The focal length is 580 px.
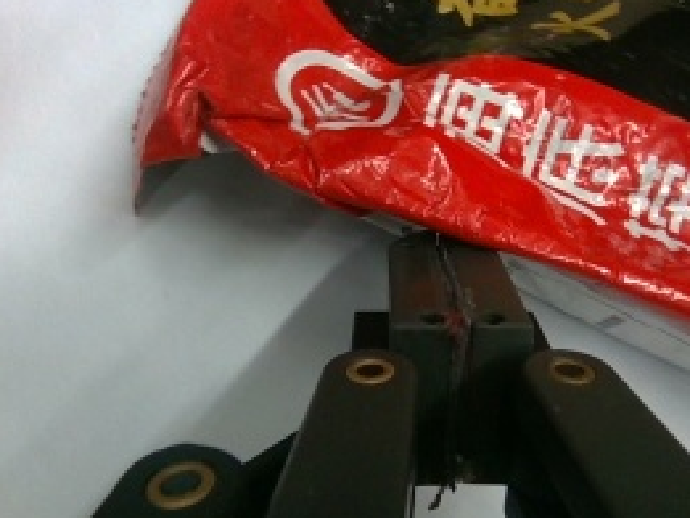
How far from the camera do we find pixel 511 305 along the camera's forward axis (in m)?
0.074

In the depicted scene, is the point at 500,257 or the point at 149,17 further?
the point at 149,17

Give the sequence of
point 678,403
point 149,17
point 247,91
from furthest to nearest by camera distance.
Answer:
point 149,17
point 678,403
point 247,91

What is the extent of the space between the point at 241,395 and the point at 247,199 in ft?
0.129

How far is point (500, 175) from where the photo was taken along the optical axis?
85 millimetres

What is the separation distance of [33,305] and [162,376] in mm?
27

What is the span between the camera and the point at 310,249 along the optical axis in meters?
0.116

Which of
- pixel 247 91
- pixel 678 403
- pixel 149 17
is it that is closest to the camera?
pixel 247 91

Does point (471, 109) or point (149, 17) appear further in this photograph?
point (149, 17)

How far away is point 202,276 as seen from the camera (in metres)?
0.112

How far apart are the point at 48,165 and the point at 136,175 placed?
17mm

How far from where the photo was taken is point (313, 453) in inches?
2.20

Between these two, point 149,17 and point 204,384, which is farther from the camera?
point 149,17

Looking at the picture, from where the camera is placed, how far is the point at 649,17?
0.113 meters

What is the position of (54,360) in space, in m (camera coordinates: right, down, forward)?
(-0.050, 0.018, 0.103)

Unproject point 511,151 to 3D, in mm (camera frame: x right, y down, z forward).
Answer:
(27, -17, 90)

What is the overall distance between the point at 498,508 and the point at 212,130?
0.080 meters

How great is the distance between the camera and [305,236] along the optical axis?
11.7cm

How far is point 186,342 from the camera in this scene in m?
0.107

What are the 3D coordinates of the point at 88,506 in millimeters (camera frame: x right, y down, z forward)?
(-41, 40, 95)

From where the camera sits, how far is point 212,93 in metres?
0.085
